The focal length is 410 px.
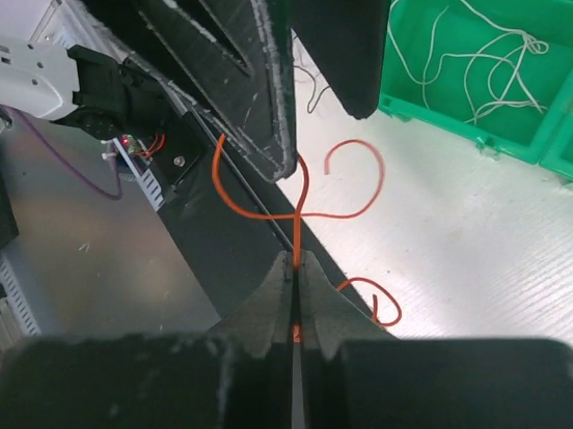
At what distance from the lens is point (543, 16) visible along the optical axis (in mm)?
303

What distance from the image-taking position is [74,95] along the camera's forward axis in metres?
0.40

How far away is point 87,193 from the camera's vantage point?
0.63 m

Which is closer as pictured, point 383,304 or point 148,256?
point 383,304

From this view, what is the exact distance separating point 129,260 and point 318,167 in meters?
0.32

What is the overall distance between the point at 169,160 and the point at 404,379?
53.8 centimetres

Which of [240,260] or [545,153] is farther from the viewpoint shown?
[240,260]

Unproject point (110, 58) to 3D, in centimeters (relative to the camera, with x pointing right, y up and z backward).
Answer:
(-19.0, 16.9, -44.0)

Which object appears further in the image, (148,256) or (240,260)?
(148,256)

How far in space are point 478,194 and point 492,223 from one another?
0.03m

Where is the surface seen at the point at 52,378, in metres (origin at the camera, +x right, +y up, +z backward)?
(-0.018, -0.013, -0.032)

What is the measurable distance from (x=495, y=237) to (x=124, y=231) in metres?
0.48

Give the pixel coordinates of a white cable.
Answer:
[475,55]

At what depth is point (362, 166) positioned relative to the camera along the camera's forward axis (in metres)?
0.42

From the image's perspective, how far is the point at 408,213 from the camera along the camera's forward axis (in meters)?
0.40

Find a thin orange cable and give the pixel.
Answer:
(336, 215)

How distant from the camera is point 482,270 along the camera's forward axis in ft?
1.21

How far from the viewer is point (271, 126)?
0.410 ft

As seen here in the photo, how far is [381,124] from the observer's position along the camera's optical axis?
41.4 cm
